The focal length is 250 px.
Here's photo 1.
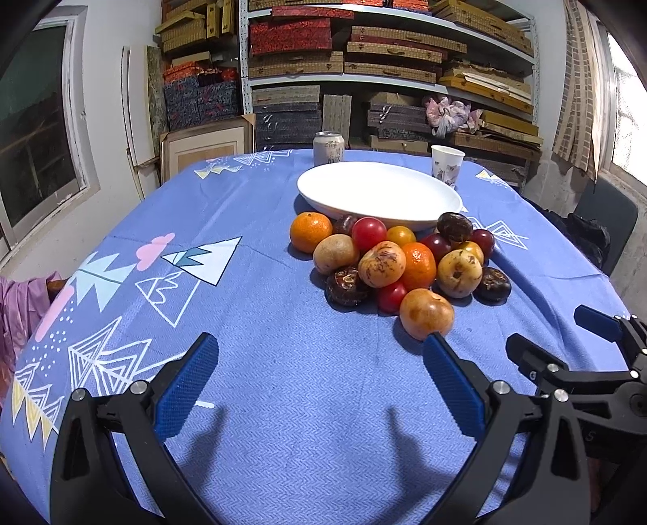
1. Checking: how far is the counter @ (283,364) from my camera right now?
16.8 cm.
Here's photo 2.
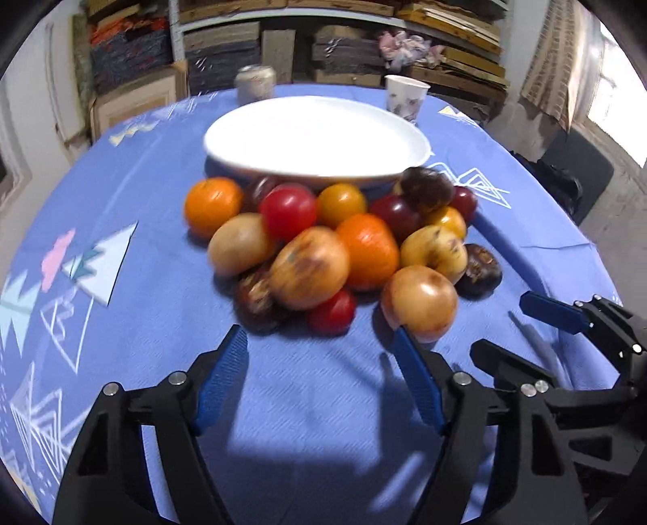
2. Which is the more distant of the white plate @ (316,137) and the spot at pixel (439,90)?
The spot at pixel (439,90) sits farther back.
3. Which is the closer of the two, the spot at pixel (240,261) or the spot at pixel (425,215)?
The spot at pixel (240,261) is closer.
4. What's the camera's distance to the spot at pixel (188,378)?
Roughly 6.6 cm.
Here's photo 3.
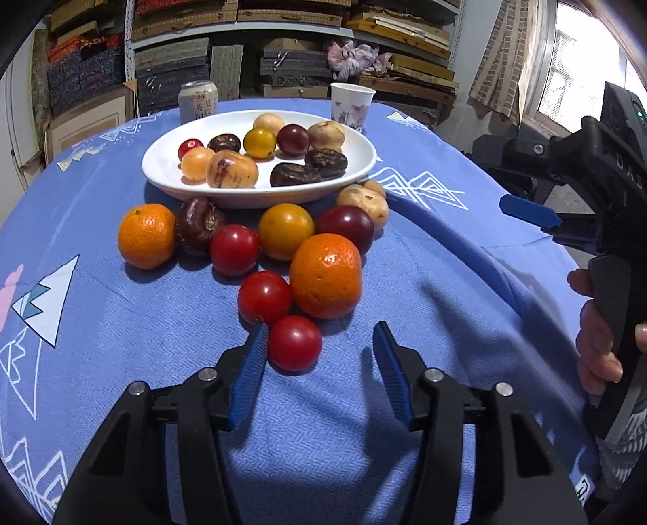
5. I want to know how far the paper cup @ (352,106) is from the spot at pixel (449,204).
Around 21.4 cm.
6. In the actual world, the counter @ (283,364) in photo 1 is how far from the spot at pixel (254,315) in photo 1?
About 5.8 cm apart.
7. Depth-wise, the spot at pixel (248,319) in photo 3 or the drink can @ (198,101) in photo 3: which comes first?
The spot at pixel (248,319) in photo 3 is closer.
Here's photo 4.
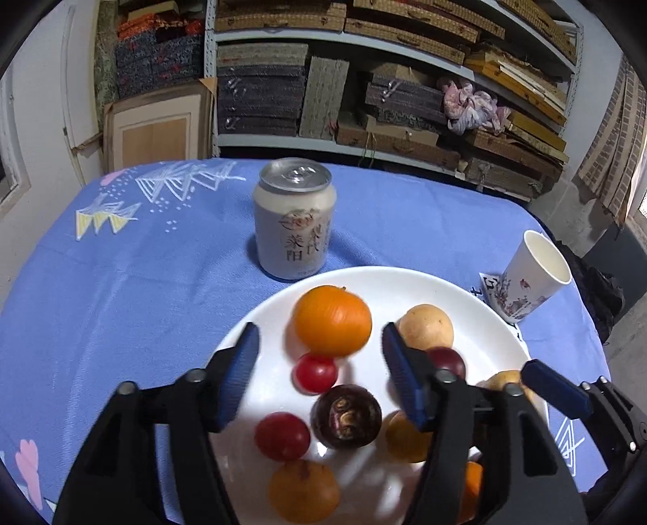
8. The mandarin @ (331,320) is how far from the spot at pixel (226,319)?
Roughly 9.7 cm in a straight line.
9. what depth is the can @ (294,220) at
The camera is 17.0 cm from the can @ (294,220).
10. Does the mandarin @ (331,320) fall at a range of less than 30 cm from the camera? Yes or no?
Yes
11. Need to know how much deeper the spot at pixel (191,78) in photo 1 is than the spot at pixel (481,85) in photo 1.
17.2 cm.
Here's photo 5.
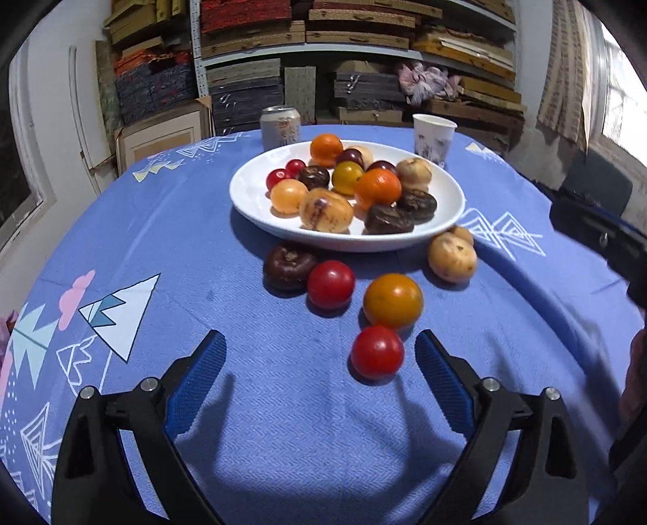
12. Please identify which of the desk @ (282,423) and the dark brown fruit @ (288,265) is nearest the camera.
Closer: the desk
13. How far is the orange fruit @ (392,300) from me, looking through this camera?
The orange fruit @ (392,300) sits about 13.9 cm away.
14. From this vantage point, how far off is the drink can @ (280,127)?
The depth is 33.4 cm.
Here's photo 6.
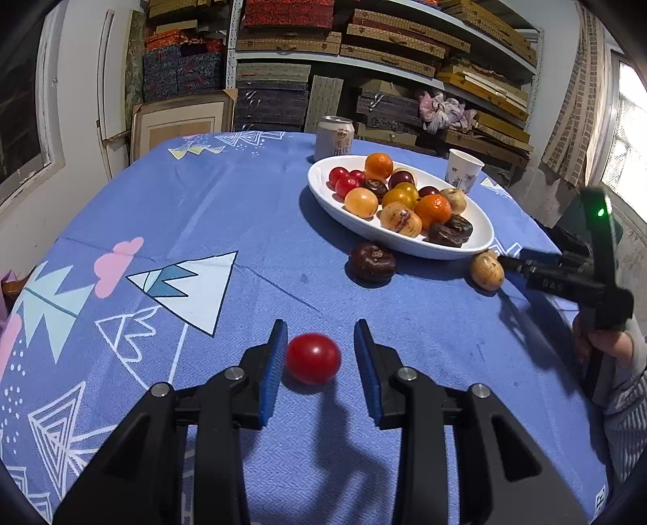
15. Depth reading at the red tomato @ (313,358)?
It's 12.6 cm away.
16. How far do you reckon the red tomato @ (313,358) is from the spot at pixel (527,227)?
Somewhere around 52.4 cm.
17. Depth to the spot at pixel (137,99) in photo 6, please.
94.2 cm from the camera.
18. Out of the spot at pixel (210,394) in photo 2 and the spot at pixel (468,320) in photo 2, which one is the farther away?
The spot at pixel (468,320) in photo 2 lies farther out.
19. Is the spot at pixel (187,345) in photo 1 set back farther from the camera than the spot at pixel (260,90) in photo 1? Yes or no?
No
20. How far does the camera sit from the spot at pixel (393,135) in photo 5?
Estimated at 48.0 cm.
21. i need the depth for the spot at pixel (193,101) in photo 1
Estimated at 119.0 cm.
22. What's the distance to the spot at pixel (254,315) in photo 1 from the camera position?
About 20.9 cm from the camera.
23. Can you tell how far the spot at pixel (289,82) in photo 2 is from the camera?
Around 105.6 cm.
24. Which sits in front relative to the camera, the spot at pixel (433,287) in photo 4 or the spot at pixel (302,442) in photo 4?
The spot at pixel (302,442) in photo 4 sits closer.
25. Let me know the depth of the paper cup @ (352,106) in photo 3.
Maybe 32.6 cm.
